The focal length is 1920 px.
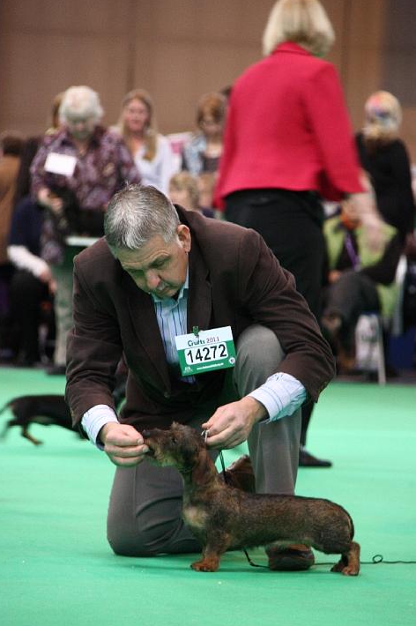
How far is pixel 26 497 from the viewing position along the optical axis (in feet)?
18.1

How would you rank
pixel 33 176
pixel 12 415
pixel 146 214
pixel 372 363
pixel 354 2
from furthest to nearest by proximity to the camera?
1. pixel 354 2
2. pixel 372 363
3. pixel 33 176
4. pixel 12 415
5. pixel 146 214

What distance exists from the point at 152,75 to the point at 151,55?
0.22 m

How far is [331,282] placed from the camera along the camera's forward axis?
12.1 meters

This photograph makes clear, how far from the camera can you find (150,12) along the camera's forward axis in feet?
69.2

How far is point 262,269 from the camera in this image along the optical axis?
4.18m

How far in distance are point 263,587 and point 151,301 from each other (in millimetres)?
683

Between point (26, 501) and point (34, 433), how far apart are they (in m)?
2.69

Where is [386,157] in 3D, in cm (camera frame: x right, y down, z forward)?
(111, -97, 1194)

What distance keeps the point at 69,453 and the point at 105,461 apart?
1.09 feet

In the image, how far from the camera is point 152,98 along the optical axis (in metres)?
21.1

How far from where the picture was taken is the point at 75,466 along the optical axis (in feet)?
21.5

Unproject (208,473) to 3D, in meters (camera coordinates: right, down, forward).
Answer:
(0.00, 0.33, 3.97)

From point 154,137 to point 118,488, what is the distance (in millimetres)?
7264

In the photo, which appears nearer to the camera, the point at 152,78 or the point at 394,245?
the point at 394,245

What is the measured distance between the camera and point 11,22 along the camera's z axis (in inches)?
823

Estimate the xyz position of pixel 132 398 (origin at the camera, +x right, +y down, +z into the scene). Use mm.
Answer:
(-180, 205, 4583)

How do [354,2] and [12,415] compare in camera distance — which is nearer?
[12,415]

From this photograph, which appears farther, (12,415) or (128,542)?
(12,415)

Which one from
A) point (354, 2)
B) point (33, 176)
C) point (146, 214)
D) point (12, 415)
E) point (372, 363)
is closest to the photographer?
point (146, 214)

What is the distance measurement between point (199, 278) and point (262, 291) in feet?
0.54

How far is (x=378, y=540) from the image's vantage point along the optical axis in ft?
15.5

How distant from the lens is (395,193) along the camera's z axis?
39.8 ft
